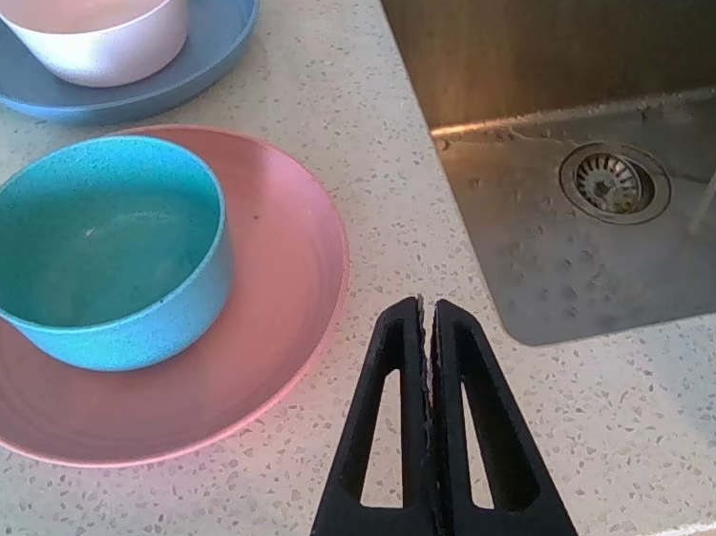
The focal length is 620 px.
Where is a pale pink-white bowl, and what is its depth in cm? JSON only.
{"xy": [105, 41], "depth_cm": 36.8}
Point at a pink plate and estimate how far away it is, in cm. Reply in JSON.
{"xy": [79, 418], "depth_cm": 29.3}
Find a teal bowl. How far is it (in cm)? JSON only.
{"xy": [101, 262], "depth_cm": 32.6}
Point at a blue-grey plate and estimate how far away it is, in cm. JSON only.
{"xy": [8, 74], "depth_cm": 39.4}
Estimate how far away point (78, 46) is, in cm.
36.6
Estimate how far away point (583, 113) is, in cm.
71.5
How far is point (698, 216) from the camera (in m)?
0.654
